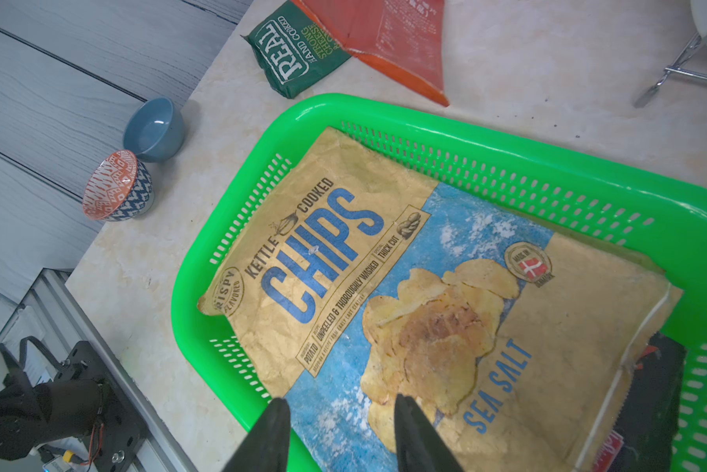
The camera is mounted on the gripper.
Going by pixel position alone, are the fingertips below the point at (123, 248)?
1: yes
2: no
1: yes
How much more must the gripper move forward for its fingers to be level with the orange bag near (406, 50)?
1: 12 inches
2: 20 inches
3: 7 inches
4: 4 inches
1: 12 inches
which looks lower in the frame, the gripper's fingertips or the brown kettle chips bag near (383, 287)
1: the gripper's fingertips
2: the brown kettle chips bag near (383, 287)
1: the gripper's fingertips
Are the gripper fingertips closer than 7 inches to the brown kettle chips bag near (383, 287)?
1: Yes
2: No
1: Yes
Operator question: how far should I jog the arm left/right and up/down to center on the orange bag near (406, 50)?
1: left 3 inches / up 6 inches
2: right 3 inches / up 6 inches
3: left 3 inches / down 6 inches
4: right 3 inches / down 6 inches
2: right 3 inches / up 6 inches
